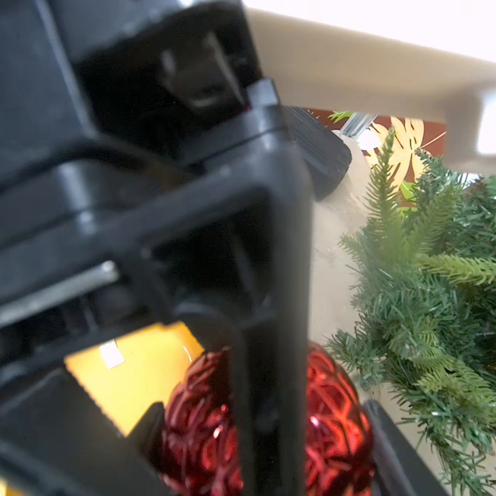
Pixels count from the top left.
* **required lateral move for the faceted red ornament at (197, 464):** left
* **depth at the faceted red ornament at (197, 464):** 3 inches
